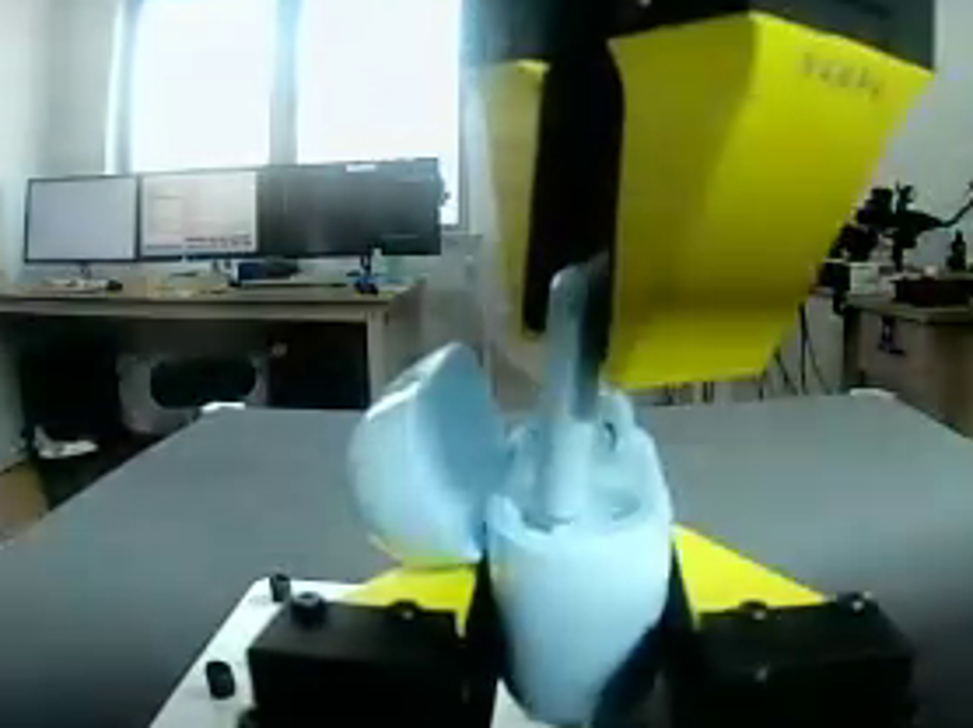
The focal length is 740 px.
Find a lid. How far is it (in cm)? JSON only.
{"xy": [421, 456], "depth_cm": 8.8}
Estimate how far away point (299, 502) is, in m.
0.44
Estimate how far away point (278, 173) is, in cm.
240.8
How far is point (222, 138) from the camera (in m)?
2.77
